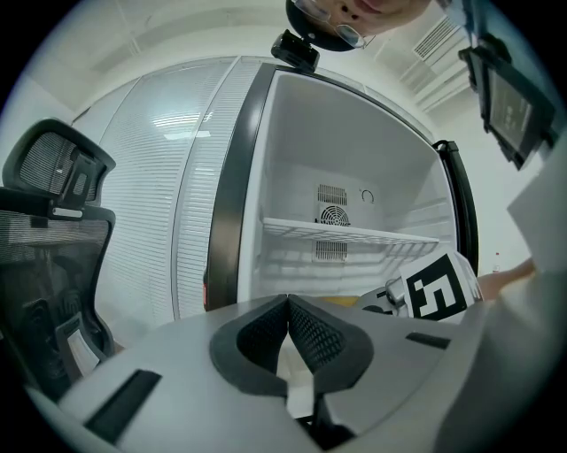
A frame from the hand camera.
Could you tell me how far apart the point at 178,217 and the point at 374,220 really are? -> 775 mm
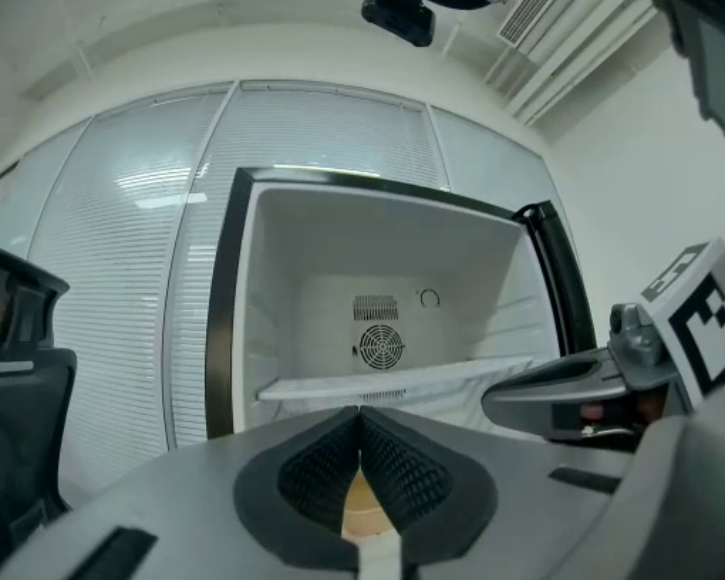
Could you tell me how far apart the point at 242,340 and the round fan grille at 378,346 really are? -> 273 mm
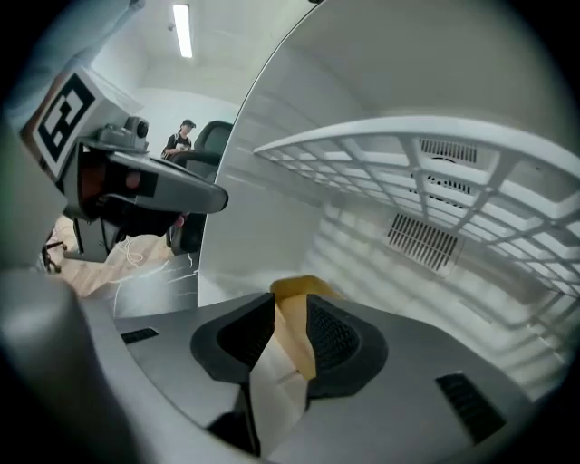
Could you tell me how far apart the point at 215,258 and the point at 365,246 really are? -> 242 mm
